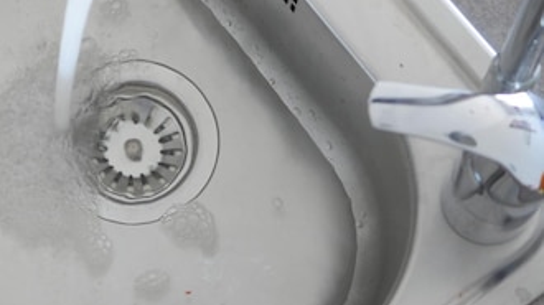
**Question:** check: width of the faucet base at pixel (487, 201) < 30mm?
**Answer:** no

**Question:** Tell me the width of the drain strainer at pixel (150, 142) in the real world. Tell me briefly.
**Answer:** roughly 110mm

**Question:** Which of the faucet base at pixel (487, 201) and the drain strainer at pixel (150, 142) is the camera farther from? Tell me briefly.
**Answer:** I'd go with the drain strainer.

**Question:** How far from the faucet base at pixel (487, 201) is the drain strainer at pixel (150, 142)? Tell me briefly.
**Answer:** Around 274mm.

